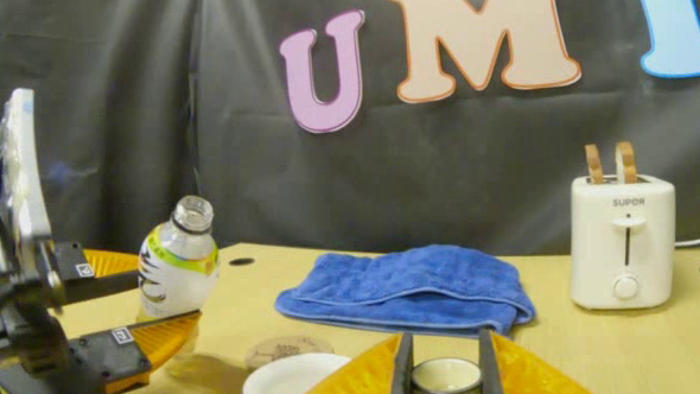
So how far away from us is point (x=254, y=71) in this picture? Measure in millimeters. Roughly 1044 millimeters.
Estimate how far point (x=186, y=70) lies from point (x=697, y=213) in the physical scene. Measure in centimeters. roughly 144.9 centimeters
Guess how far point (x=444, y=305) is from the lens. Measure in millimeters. 417 millimeters, roughly.
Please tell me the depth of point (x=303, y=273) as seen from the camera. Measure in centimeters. I'd say 69.7 centimeters.
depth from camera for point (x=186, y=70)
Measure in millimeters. Point (x=186, y=70) sits about 1151 millimeters away.
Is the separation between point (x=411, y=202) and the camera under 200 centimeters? Yes
